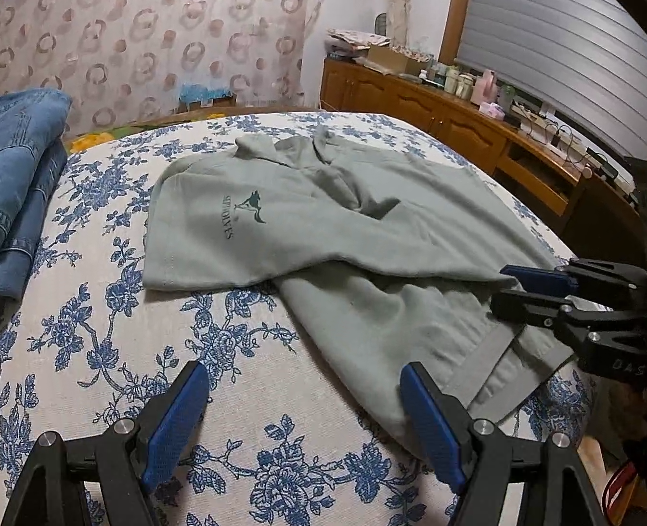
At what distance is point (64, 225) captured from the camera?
0.16 metres

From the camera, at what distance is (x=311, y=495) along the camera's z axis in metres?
0.08

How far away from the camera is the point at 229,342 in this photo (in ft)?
0.41

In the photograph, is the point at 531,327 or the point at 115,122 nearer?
the point at 531,327

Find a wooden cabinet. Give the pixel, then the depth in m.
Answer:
(456, 117), 1.212 m

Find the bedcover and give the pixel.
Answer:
(263,450)

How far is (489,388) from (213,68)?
6.691 feet

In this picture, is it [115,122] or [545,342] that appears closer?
[545,342]

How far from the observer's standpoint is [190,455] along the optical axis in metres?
0.09

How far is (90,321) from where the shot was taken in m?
0.11

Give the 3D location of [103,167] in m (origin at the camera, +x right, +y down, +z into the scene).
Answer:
(-0.208, -0.099, 0.221)

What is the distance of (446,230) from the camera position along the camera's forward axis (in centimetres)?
21.0

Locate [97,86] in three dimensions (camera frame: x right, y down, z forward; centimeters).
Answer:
(-128.5, -109.9, 114.3)

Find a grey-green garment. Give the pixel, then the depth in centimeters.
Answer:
(349, 237), 16.5 centimeters

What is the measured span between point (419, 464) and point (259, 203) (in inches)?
6.21

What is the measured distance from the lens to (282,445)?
9.6 centimetres

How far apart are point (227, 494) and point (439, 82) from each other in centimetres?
198.7

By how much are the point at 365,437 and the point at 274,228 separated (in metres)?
0.11

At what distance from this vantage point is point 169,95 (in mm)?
1470

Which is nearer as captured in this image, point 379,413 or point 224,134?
point 379,413
